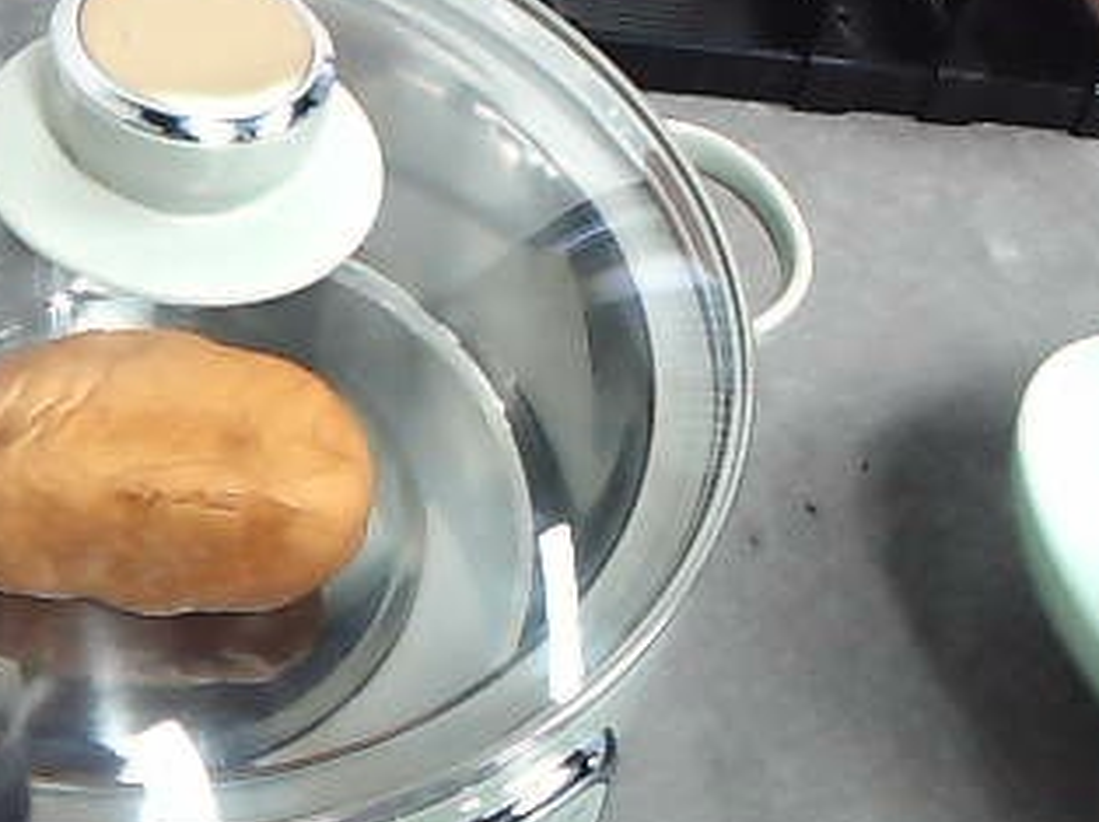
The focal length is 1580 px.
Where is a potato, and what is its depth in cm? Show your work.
Position in the image: (159, 473)
Endpoints: (147, 330), (147, 613)
Apparent size = 613 - 330 = 283 px
Real size ≈ 6.1 cm
Depth = focal length · real size / apparent size = 1580 · 6.1 / 283 = 34.1 cm
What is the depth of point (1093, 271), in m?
0.613
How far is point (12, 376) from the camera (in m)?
0.337
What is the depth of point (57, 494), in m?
0.325
